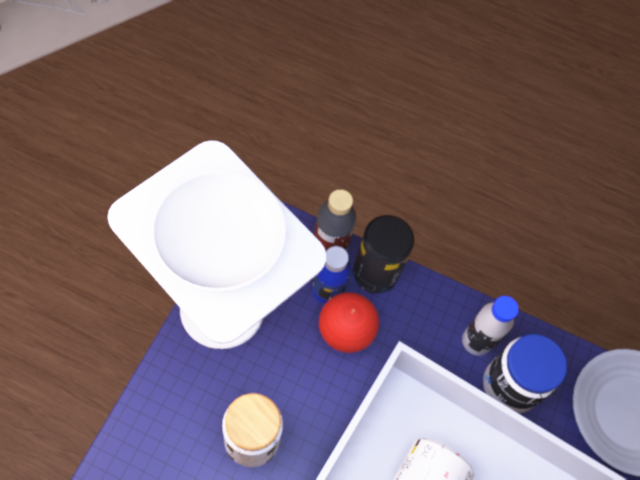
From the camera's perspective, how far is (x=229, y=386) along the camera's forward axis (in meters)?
1.032

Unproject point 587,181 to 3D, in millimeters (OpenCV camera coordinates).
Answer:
(717, -157, 2106)

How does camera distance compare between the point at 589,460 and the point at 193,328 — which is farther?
the point at 193,328

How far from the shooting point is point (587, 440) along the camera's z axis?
1.023 m

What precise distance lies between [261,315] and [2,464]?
43.98 inches

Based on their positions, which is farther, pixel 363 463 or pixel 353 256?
pixel 353 256

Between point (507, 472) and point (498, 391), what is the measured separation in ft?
0.346

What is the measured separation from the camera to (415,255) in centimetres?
196.7

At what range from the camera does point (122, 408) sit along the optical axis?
39.68 inches

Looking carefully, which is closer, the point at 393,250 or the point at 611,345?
the point at 393,250

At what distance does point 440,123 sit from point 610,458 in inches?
50.29

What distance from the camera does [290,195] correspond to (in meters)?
2.009

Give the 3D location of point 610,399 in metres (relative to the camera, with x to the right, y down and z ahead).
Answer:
(0.394, 0.216, 1.066)

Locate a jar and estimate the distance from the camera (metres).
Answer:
[525, 372], 0.959 metres

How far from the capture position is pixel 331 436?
101.6 centimetres

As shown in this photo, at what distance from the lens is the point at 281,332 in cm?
107.0

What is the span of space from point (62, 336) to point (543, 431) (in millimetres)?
1202

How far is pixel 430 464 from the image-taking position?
930mm
